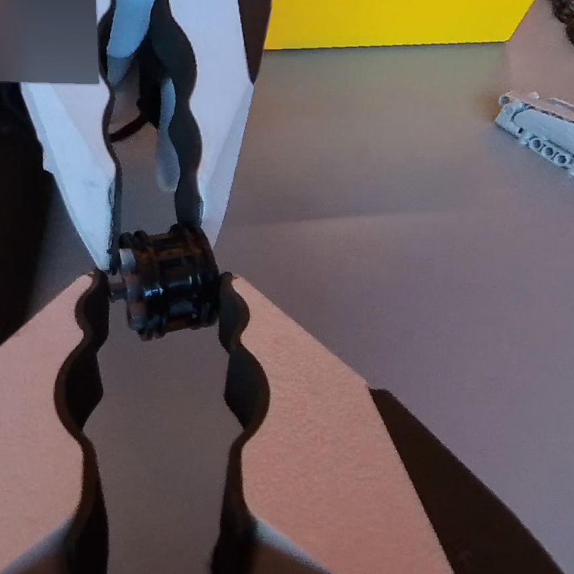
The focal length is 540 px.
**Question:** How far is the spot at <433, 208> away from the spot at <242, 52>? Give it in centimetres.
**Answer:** 15.8 cm

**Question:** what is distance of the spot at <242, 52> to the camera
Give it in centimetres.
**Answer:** 18.0 cm

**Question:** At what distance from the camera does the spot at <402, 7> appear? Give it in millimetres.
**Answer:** 387 mm

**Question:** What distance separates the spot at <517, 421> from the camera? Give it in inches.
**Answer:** 9.1 in

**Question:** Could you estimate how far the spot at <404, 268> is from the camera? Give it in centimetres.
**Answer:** 27.5 cm

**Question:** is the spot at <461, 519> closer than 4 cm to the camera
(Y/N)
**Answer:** N

